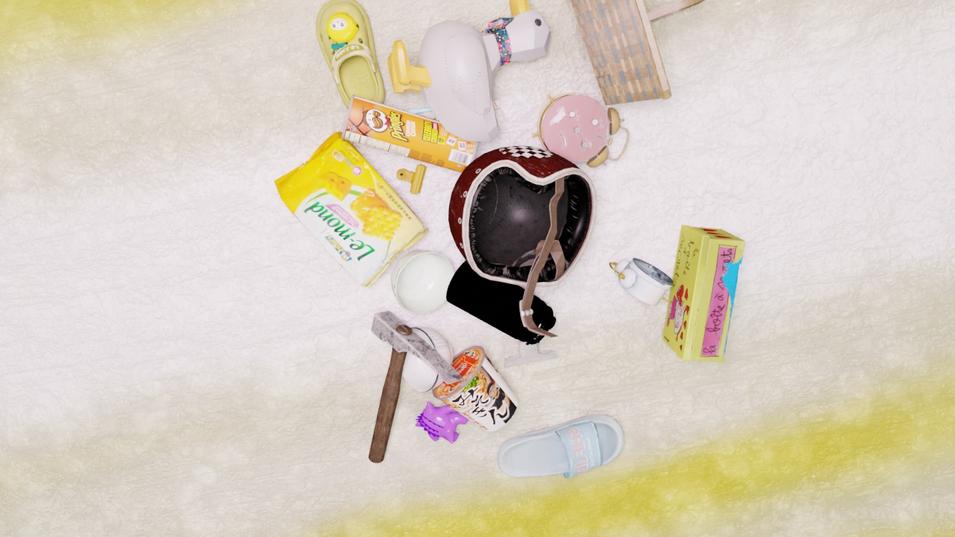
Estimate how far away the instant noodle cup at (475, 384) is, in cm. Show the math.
Edges: (451, 363), (517, 406)
Real span parallel to the image plane ≈ 14.3 cm
Span in pixels = sqrt((517 - 451)^2 + (406 - 363)^2) = 79 px
Focal length ≈ 680 px
Distance = focal length * real span / span in pixels = 680 * 14.3 / 79 = 123.1 cm
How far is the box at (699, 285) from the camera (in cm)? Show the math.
Edges: (714, 228), (690, 360)
Real span parallel to the image plane ≈ 23.3 cm
Span in pixels = sqrt((714 - 690)^2 + (360 - 228)^2) = 134 px
Distance = focal length * real span / span in pixels = 680 * 23.3 / 134 = 118.2 cm
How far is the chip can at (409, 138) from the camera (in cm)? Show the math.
Edges: (347, 117), (476, 155)
Real span parallel to the image plane ≈ 22.3 cm
Span in pixels = sqrt((476 - 347)^2 + (155 - 117)^2) = 134 px
Distance = focal length * real span / span in pixels = 680 * 22.3 / 134 = 113.2 cm
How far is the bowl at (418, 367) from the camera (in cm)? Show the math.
Edges: (435, 330), (421, 392)
Real span parallel to the image plane ≈ 11.6 cm
Span in pixels = sqrt((435 - 421)^2 + (392 - 330)^2) = 64 px
Distance = focal length * real span / span in pixels = 680 * 11.6 / 64 = 123.2 cm
